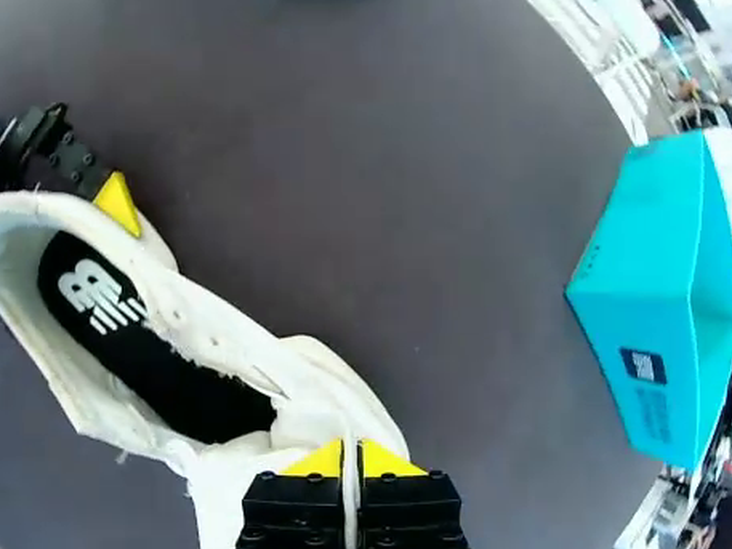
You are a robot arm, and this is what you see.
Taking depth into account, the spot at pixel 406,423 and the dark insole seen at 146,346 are 19 cm apart.
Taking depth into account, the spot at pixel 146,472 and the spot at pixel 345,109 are 31 cm apart.
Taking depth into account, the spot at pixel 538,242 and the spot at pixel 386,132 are 17 cm apart.
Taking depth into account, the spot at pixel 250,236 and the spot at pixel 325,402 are 12 cm apart.
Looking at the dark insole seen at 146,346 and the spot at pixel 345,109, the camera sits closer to the dark insole seen at 146,346.
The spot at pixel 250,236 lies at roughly 21 cm from the camera.
